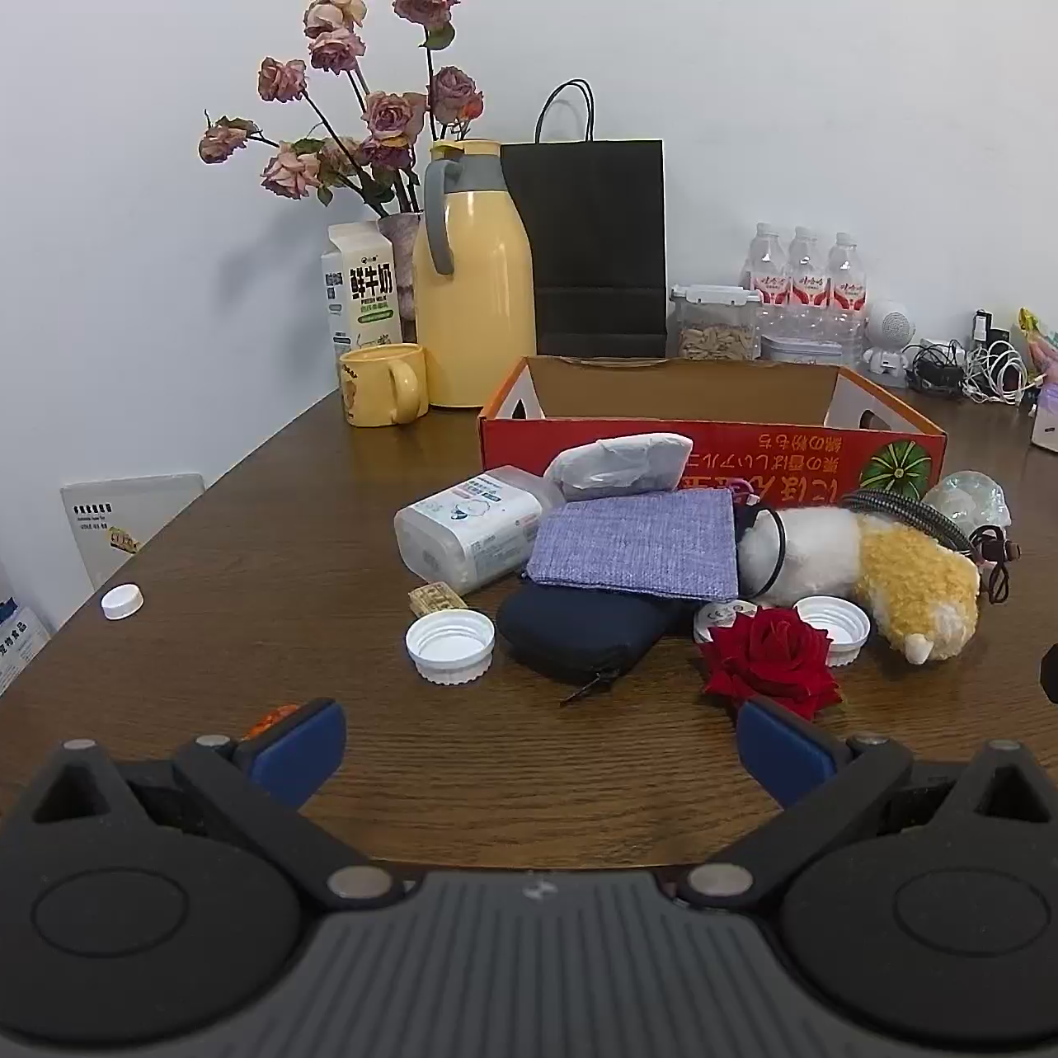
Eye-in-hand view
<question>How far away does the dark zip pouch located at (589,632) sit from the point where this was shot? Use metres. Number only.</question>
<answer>0.268</answer>
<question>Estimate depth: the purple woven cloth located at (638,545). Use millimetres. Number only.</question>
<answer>299</answer>
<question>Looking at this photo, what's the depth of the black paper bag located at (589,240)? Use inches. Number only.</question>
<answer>28.6</answer>
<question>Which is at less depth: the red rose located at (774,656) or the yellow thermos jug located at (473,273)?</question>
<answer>red rose</answer>
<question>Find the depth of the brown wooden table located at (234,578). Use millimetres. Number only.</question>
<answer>375</answer>
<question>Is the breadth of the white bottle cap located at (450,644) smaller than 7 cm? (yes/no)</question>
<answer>yes</answer>
